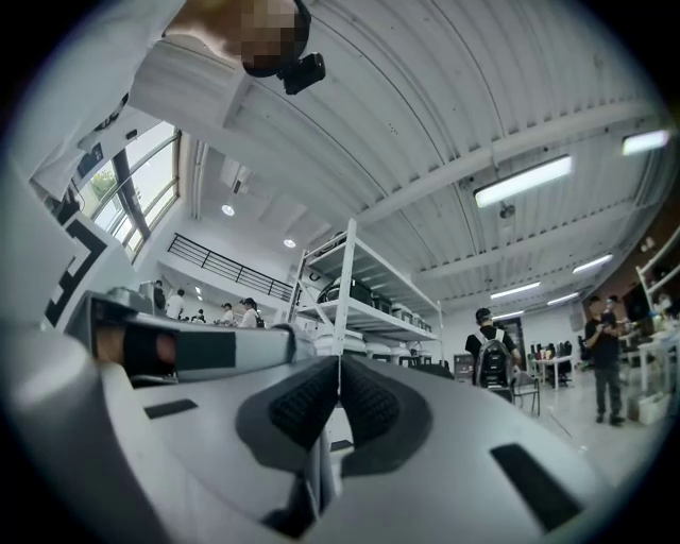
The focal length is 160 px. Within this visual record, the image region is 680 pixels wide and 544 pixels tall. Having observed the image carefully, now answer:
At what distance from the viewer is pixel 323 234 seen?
4317 mm

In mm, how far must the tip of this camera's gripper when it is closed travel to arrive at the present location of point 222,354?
70

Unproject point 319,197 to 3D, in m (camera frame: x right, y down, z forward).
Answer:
(-0.249, -0.830, 1.692)

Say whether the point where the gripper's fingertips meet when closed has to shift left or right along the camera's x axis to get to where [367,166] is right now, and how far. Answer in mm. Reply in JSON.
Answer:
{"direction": "right", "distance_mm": 285}

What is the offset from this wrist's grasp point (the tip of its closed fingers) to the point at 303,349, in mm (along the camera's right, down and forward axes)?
(-22, 5, 5)

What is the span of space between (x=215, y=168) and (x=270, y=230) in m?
2.726

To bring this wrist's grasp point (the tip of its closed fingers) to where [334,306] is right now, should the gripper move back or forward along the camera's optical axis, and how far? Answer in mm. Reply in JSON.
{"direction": "forward", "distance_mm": 820}

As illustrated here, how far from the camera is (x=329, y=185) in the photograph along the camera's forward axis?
1799 millimetres

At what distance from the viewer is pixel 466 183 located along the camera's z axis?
1.456 m

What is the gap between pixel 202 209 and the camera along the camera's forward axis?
4.964m

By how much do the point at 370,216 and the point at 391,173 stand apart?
579mm

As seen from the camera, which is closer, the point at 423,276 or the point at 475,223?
the point at 475,223

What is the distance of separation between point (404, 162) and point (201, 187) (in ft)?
20.355

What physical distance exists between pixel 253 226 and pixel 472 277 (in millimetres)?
7321

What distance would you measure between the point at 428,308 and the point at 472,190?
166.5cm

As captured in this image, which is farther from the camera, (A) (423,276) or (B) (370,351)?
(A) (423,276)

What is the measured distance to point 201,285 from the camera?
195.64 inches

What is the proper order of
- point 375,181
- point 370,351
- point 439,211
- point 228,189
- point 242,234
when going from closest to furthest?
point 370,351 → point 375,181 → point 439,211 → point 228,189 → point 242,234

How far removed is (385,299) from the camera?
1338mm

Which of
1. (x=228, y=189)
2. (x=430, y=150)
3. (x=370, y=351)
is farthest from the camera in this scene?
(x=228, y=189)

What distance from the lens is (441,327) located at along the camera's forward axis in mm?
2013

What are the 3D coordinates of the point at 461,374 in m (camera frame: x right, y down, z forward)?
(3.672, 3.164, 3.719)

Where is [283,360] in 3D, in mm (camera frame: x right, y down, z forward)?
(-41, 63, 100)

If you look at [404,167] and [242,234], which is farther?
[242,234]

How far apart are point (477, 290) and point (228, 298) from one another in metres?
8.402

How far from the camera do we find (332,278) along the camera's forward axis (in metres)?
1.585

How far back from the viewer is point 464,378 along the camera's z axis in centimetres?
357.8
